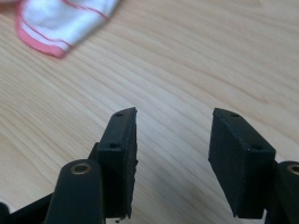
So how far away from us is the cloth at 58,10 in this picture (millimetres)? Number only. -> 191
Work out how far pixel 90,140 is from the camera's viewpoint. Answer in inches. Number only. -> 5.7
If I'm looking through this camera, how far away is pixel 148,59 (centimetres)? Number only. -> 17.9
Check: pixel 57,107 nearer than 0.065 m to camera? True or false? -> False
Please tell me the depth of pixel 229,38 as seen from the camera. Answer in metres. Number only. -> 0.192
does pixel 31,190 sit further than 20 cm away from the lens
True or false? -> False
